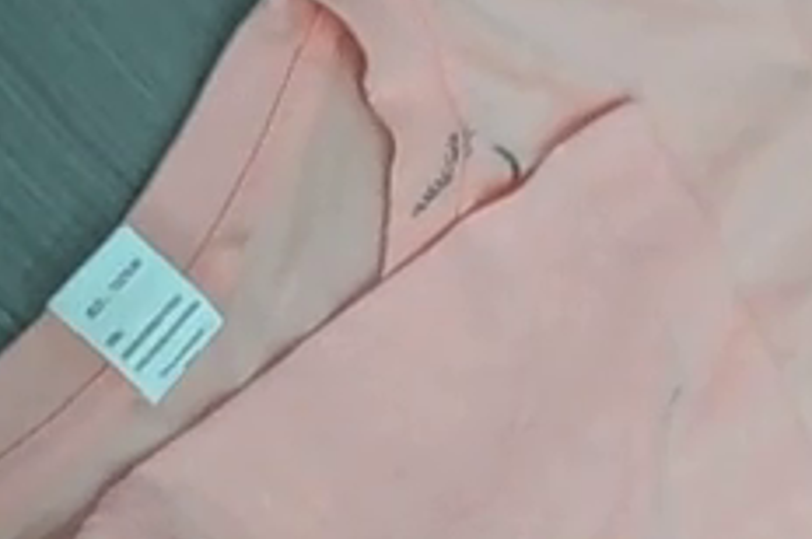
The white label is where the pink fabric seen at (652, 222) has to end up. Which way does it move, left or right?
left

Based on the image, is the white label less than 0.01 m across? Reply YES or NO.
NO

